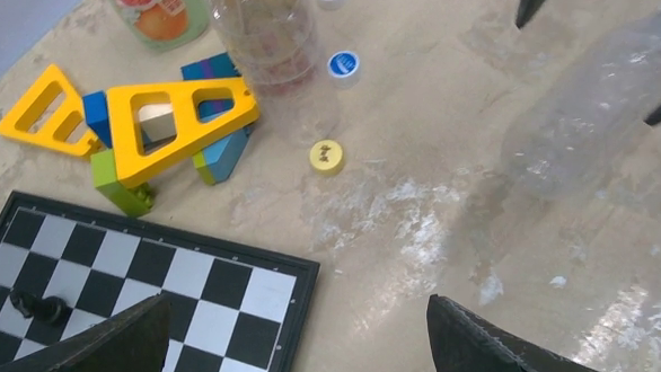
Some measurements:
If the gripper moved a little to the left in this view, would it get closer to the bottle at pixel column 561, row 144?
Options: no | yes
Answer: no
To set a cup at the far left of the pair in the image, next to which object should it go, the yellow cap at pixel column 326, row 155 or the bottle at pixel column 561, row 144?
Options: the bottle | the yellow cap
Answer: the yellow cap
